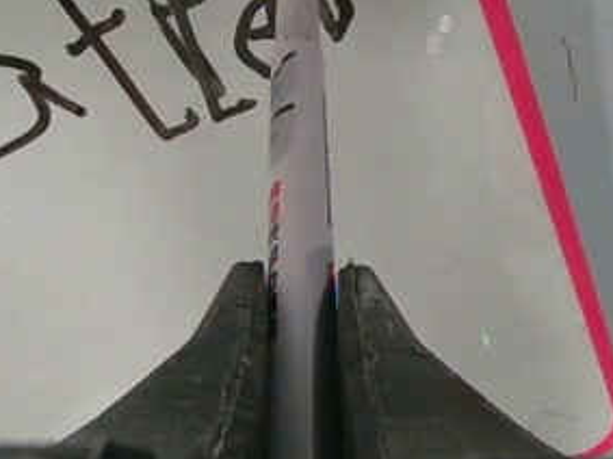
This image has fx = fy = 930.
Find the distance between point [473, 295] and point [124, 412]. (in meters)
0.193 m
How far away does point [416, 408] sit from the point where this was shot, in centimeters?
8.8 cm
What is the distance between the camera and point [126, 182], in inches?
9.2 in
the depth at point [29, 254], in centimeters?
24.8 cm
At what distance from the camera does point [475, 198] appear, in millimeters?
244 mm
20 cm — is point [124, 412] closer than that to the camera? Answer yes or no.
Yes
